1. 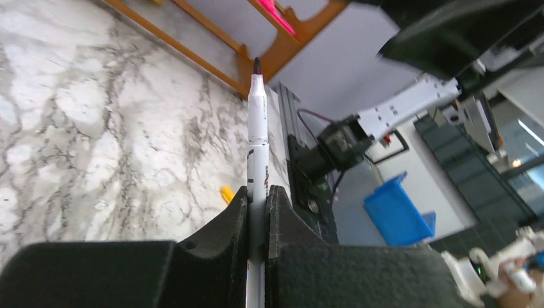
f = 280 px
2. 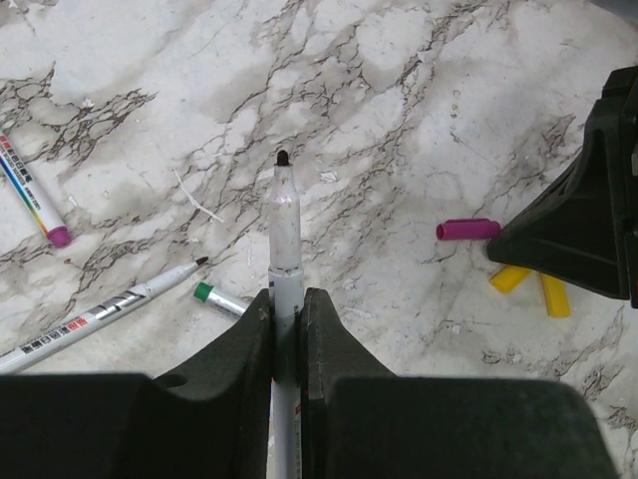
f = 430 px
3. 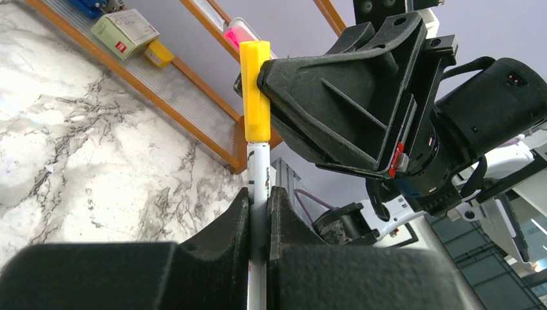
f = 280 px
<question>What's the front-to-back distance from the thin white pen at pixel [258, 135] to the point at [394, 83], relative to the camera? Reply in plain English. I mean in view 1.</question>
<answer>Roughly 0.702 m.</answer>
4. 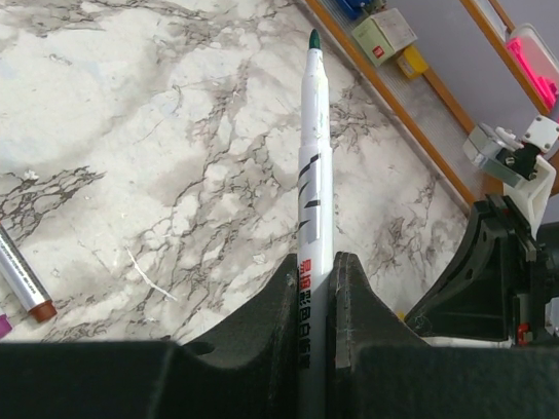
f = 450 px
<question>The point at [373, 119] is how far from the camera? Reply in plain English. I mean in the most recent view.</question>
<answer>Close to 0.528 m.</answer>
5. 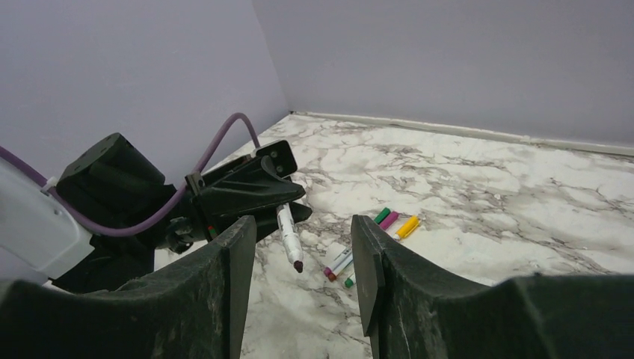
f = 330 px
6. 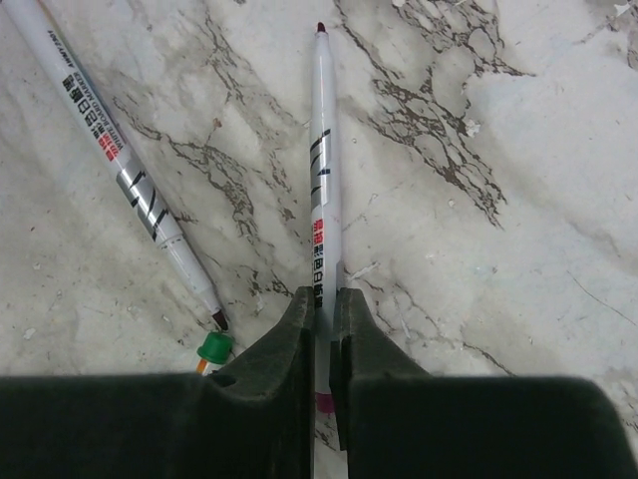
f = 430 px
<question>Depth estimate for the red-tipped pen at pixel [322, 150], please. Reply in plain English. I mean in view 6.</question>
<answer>The depth is 0.150 m.</answer>
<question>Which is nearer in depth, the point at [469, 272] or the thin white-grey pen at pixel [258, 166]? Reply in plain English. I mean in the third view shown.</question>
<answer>The thin white-grey pen at pixel [258, 166] is closest.</answer>
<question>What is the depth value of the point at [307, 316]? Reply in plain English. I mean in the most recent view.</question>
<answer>It's 0.112 m away.</answer>
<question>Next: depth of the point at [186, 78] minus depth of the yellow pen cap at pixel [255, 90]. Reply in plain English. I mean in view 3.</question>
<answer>0.451 m.</answer>
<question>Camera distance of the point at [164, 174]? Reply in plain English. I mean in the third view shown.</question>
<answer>Close to 0.367 m.</answer>
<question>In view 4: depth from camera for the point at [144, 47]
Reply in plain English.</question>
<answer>Looks like 0.352 m.</answer>
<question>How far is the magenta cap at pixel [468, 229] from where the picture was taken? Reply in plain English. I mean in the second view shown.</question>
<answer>Looks like 0.278 m.</answer>
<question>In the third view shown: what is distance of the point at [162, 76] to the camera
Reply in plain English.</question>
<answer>Roughly 0.491 m.</answer>
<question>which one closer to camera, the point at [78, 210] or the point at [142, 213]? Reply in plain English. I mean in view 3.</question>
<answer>Looks like the point at [78, 210].</answer>
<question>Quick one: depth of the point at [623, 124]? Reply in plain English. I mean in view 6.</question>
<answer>I'd say 0.157 m.</answer>
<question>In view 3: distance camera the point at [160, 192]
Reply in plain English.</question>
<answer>It's roughly 0.345 m from the lens.</answer>
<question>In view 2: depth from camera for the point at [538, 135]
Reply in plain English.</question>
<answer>0.322 m, roughly.</answer>
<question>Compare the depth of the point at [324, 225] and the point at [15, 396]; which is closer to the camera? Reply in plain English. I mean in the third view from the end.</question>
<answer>The point at [15, 396] is closer to the camera.</answer>
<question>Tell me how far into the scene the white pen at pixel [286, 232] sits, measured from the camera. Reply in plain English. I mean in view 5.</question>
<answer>I'd say 0.211 m.</answer>
